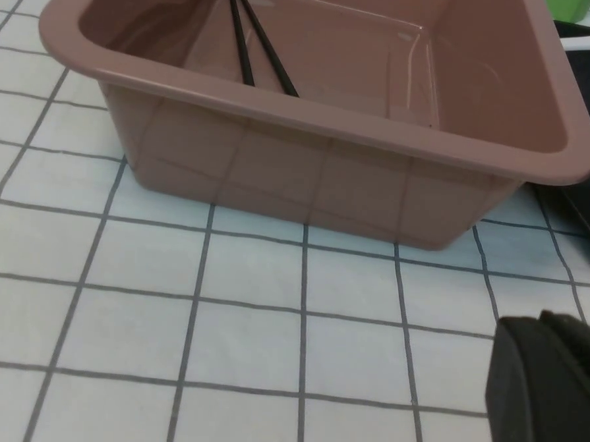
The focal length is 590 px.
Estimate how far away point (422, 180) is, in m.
0.254
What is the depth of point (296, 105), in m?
0.222
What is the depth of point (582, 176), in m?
0.231
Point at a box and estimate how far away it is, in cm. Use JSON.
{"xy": [317, 118], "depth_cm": 22.0}
